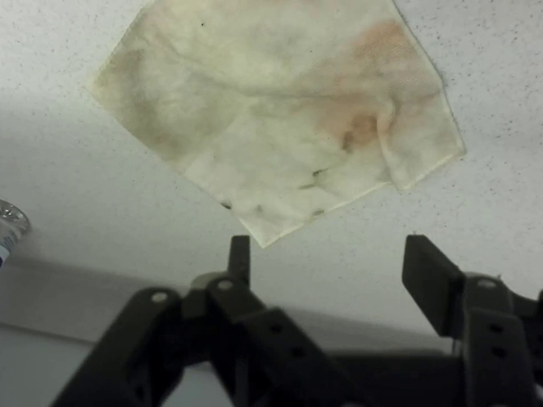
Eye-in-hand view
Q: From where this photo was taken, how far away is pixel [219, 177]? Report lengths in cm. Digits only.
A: 47.7
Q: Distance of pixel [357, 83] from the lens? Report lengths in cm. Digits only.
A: 37.3
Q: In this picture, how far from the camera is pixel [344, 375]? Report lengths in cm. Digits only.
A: 7.9
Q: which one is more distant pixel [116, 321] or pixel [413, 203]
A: pixel [413, 203]
